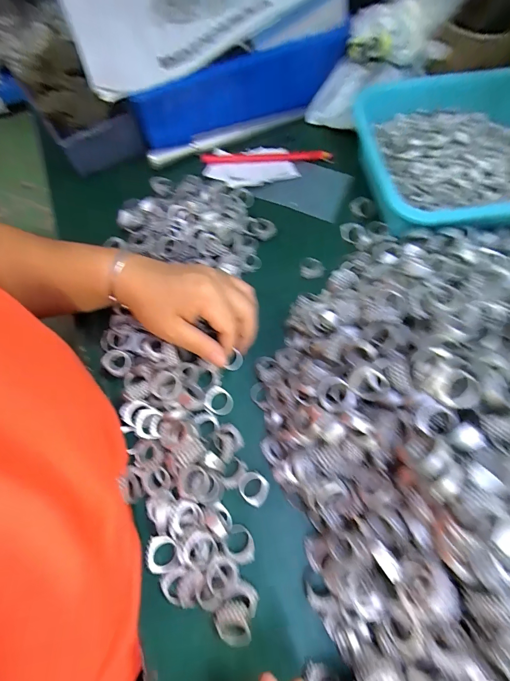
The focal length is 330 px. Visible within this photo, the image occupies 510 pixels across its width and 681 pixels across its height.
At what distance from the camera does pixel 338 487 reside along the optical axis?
23.4 centimetres

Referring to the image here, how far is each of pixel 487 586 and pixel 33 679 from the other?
0.226 metres

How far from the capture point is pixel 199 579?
24.0 centimetres

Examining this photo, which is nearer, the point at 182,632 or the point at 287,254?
the point at 182,632

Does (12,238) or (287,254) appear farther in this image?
(287,254)

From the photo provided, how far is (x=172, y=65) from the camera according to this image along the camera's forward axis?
0.390 m

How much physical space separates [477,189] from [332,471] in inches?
11.78

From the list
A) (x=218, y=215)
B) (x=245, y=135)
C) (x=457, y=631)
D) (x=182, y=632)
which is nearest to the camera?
(x=457, y=631)

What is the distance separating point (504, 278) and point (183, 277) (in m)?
0.260

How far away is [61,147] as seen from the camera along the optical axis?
1.333 feet

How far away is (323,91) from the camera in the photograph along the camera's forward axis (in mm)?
407

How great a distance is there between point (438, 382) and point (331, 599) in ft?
0.567

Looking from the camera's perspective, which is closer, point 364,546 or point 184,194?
point 364,546

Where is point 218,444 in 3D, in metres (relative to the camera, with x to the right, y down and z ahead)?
(-0.032, 0.093, 0.294)

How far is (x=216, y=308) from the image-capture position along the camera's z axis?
272mm

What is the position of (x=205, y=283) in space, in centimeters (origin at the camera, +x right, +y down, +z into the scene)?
(-4.0, -4.6, 26.7)

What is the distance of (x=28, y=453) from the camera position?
0.176 metres

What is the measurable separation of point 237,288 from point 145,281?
78mm

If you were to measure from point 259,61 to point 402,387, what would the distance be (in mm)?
419

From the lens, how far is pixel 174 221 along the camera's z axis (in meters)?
0.355

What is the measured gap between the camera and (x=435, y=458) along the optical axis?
0.183 m

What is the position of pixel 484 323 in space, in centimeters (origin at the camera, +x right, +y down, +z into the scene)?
(16.2, -1.2, 23.2)

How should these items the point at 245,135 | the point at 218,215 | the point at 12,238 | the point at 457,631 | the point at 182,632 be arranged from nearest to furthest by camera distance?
the point at 457,631
the point at 182,632
the point at 12,238
the point at 218,215
the point at 245,135
